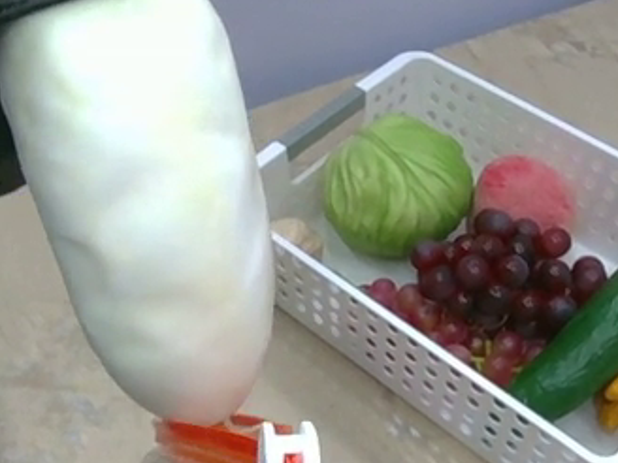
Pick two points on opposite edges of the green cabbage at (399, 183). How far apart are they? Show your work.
Physical size ~ 9.8 cm
Endpoints: (329, 217), (463, 153)
Size in the image = sqrt((463 - 329)**2 + (217 - 153)**2) = 148 px
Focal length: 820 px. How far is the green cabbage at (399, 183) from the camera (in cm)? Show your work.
Distance from the camera = focal length * physical size / size in the image = 820 * 9.8 / 148 = 54.3 cm
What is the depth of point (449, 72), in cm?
58.7
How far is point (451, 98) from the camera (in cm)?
59.7
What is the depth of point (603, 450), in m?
0.492
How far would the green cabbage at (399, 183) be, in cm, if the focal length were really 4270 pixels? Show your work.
Distance from the camera = focal length * physical size / size in the image = 4270 * 9.8 / 148 = 282.7 cm
